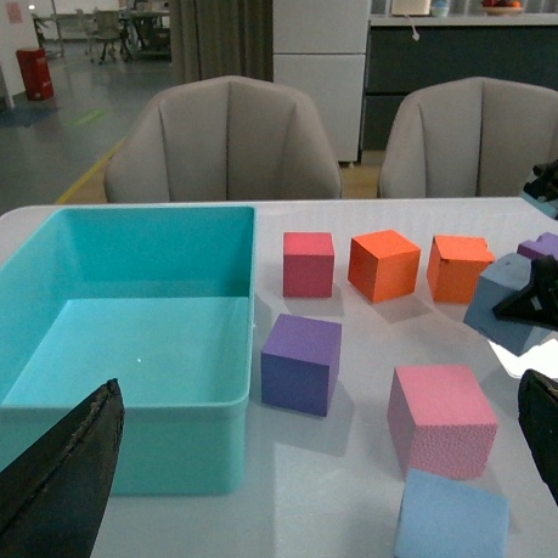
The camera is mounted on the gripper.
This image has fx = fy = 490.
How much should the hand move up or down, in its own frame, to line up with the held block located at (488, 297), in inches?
6.3 inches down
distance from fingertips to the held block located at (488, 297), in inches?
14.6 inches
